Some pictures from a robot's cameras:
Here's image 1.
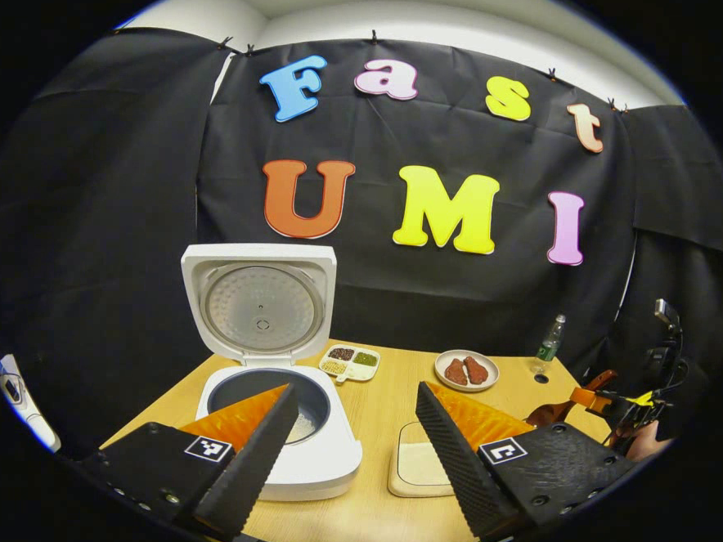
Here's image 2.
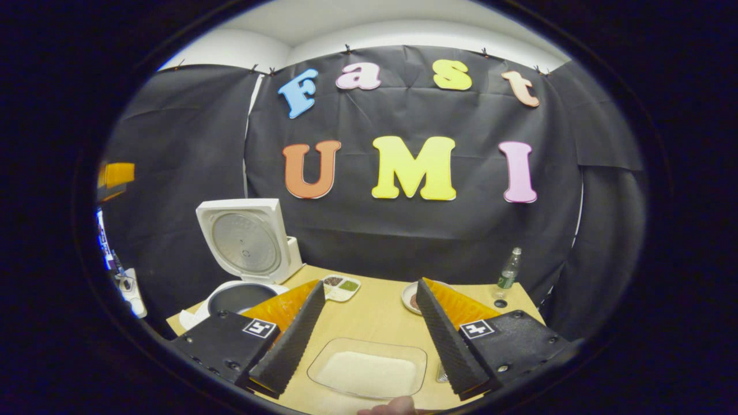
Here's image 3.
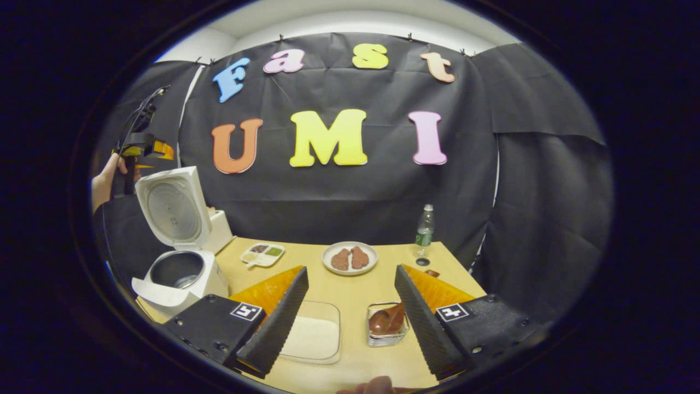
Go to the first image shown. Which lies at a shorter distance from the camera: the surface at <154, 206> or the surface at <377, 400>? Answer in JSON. {"result": "surface at <377, 400>"}
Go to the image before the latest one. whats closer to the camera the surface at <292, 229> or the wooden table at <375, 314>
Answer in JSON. {"result": "wooden table at <375, 314>"}
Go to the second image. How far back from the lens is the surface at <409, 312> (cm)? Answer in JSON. {"result_cm": 51.2}
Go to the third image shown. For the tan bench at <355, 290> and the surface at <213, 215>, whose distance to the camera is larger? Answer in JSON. {"result": "surface at <213, 215>"}
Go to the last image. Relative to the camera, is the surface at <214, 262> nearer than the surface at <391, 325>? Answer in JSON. {"result": false}
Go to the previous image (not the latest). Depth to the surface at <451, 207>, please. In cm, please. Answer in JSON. {"result_cm": 70.9}
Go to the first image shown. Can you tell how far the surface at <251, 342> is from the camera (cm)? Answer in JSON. {"result_cm": 42.0}
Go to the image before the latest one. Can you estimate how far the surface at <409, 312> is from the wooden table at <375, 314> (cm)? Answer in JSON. {"result_cm": 11.1}
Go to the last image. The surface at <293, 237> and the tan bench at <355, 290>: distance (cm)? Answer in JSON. {"result_cm": 47.4}
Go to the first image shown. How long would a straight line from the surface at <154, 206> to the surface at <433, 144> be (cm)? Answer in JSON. {"result_cm": 93.3}
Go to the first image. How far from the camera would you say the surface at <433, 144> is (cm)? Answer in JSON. {"result_cm": 73.5}
